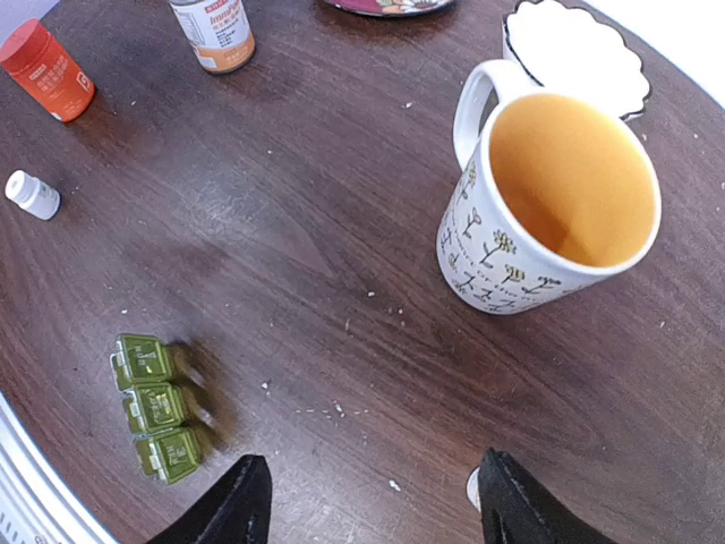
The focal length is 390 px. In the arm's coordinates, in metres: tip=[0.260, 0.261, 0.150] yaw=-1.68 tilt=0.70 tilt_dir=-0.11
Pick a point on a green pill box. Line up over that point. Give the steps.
Green pill box: pixel (170, 453)
Spot straight below the gripper: (374, 420)
Error right in the picture ≈ -0.112 m
Error up in the picture ≈ -0.020 m
Picture right, in the arm's axes = (cos(yaw), sin(yaw)) = (cos(-1.68), sin(-1.68)) = (-0.109, -0.994)
Picture up, in the arm's axes = (-sin(yaw), cos(yaw)) = (0.994, -0.109)
Move = error right × picture right + error up × picture up = -0.112 × (-0.109, -0.994) + (-0.020) × (0.994, -0.109) = (-0.008, 0.114) m
Goal = tip + move = (0.260, 0.261) + (-0.008, 0.114) = (0.252, 0.375) m
Distance to move = √((-0.008)² + 0.114²) = 0.114 m
Lined up already (within 0.02 m)? 0.114 ≥ 0.02, so no
